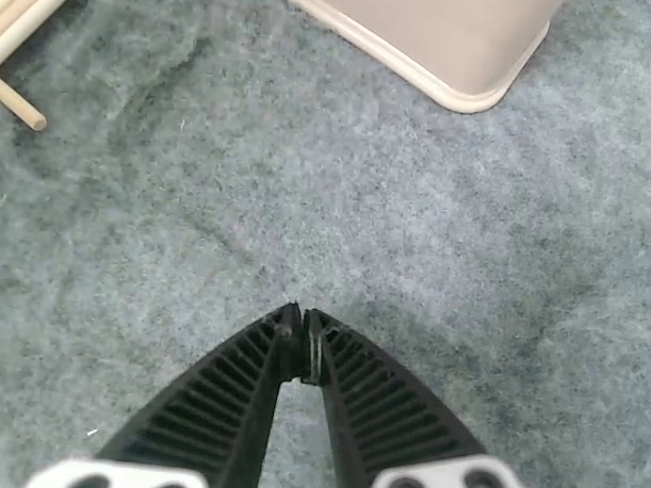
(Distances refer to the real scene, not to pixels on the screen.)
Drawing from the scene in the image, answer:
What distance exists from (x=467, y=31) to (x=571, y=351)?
0.113m

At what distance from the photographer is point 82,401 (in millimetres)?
144

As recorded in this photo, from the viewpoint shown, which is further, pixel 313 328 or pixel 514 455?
pixel 514 455

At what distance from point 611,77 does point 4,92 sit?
0.760ft

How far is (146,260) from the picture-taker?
0.519 feet

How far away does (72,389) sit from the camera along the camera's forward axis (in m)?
0.145

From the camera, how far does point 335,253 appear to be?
166mm

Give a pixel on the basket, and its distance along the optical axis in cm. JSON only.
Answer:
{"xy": [435, 33], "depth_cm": 16.6}

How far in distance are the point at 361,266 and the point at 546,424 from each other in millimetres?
78

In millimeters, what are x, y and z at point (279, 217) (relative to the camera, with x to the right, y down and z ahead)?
(-16, -9, 168)

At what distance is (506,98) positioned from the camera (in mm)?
191

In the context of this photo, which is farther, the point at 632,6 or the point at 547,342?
the point at 632,6

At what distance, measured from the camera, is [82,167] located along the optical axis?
165 mm

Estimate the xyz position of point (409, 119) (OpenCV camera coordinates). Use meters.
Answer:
(0.032, -0.048, 0.184)

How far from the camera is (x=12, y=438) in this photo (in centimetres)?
13.9

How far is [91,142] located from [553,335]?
0.172 metres

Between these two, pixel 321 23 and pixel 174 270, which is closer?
pixel 174 270

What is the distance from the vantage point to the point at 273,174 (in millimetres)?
172
